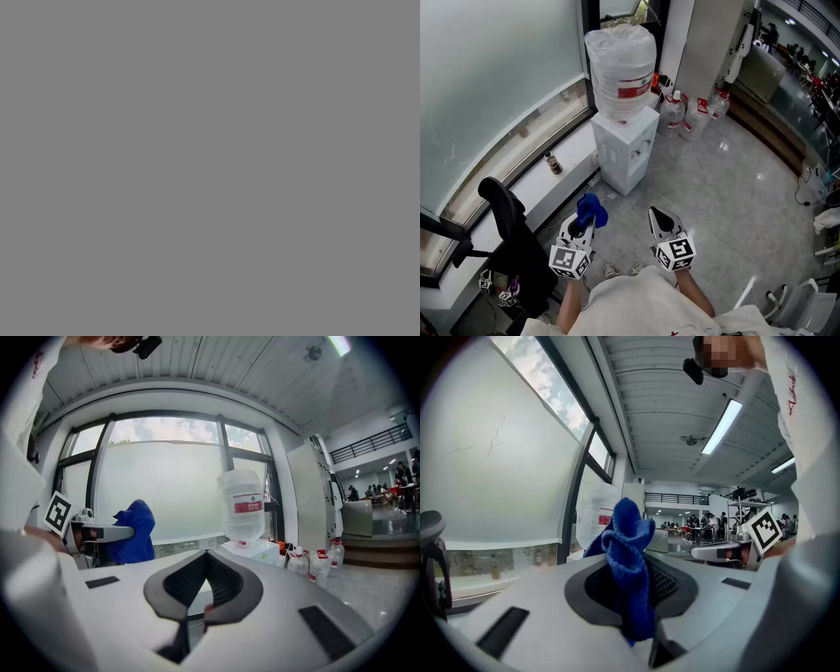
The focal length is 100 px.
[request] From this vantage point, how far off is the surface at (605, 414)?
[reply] 1191 mm
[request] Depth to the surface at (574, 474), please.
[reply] 1032 mm
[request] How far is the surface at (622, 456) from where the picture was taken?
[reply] 2113 mm
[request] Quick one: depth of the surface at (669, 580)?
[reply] 60 mm
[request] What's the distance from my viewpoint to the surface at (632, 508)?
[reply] 121 mm
